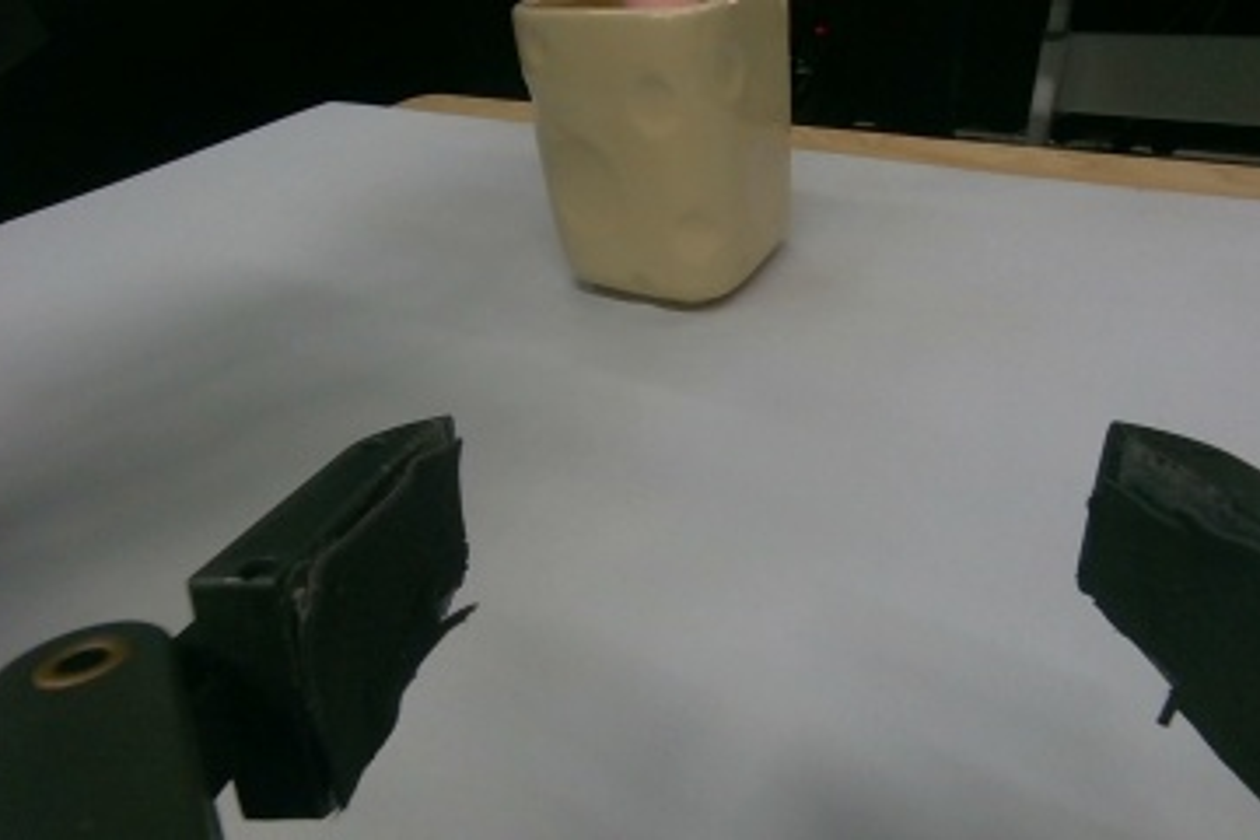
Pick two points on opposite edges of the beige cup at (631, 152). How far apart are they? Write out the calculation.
Real size ≈ 9.8 cm
Edge pixels: (540, 152), (789, 152)
Size in pixels = 789 − 540 = 249 px
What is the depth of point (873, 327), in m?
0.286
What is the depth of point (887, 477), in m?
0.222
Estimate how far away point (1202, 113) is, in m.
1.415
